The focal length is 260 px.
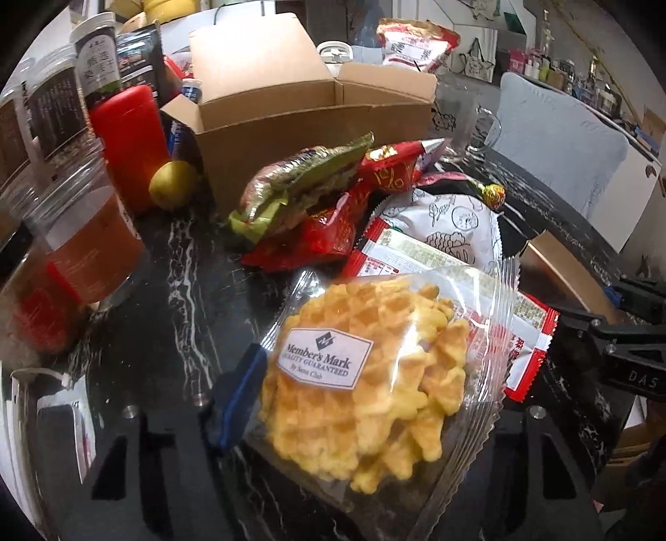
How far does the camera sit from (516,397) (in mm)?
106

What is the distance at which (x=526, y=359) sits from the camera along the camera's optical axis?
4.36 inches

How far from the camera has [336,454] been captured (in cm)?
6.9

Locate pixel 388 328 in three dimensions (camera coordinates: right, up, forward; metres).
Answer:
(0.021, -0.017, 0.092)

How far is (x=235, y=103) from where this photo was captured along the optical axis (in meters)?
0.31

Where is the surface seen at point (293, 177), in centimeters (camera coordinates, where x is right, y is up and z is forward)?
(-2.1, 5.8, 13.3)

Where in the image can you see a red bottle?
(128, 141)

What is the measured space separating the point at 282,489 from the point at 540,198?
1.373 ft

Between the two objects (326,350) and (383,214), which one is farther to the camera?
(383,214)

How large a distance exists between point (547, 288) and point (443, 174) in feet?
0.50

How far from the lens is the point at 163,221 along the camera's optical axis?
0.741ft

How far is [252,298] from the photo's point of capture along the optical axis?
160mm

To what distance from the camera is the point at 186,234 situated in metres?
0.21

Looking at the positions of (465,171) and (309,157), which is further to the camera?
(465,171)

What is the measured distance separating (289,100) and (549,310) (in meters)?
0.44

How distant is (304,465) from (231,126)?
20.4 centimetres

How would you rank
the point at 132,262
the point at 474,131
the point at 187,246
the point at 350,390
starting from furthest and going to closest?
the point at 474,131, the point at 187,246, the point at 132,262, the point at 350,390

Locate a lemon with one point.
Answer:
(172, 183)

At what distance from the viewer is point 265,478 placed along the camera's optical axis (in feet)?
0.30
